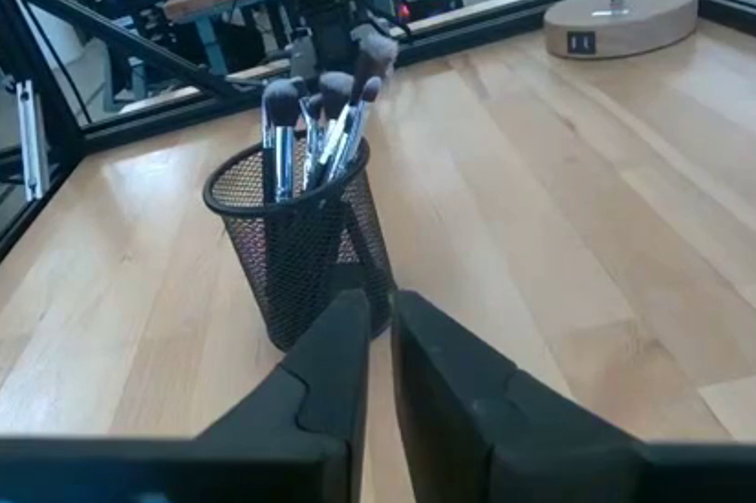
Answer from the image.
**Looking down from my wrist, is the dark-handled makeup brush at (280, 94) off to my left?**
yes

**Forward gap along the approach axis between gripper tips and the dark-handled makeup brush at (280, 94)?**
around 0.253m

